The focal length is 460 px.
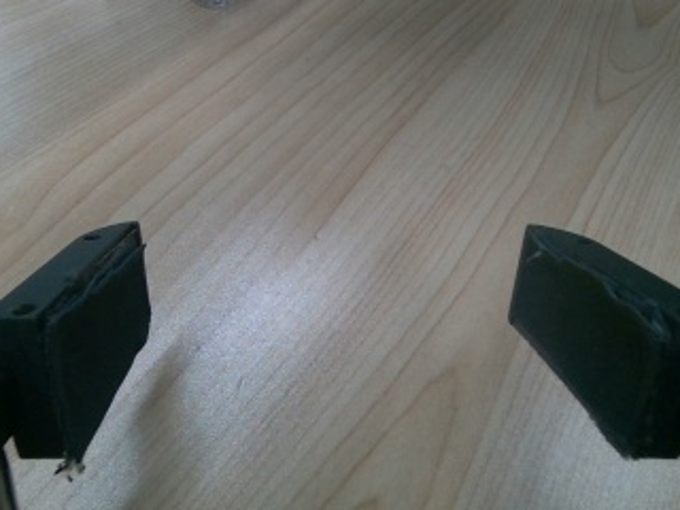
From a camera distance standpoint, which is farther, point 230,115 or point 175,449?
point 230,115

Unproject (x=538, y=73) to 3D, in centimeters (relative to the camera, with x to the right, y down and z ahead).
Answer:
(8.4, -7.7, 20.3)

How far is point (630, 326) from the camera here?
7.2 centimetres

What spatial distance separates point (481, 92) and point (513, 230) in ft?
0.22

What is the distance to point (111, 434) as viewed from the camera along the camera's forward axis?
0.343ft

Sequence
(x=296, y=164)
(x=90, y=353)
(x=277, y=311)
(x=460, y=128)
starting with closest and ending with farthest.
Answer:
(x=90, y=353), (x=277, y=311), (x=296, y=164), (x=460, y=128)

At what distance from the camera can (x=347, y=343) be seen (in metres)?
0.13

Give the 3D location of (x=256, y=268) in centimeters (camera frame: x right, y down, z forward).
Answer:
(-2.5, 0.4, 13.3)

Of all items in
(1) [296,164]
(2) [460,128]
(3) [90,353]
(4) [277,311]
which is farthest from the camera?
(2) [460,128]

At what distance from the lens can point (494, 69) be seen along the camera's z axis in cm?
19.9

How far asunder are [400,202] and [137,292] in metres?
0.09

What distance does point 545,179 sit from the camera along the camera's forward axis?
0.560 ft

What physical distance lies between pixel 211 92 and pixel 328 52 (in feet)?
0.17

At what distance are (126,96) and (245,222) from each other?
2.73 inches

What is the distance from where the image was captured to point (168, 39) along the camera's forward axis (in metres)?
0.18

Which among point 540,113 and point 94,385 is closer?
point 94,385

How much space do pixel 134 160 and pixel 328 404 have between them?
9.9cm

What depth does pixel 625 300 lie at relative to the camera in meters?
0.07

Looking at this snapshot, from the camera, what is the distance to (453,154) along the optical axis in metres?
0.17

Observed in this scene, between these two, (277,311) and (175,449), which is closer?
(175,449)

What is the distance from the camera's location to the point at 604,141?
0.611 feet

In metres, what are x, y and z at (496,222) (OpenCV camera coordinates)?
(0.051, -0.011, 0.157)

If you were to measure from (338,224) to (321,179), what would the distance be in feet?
0.06
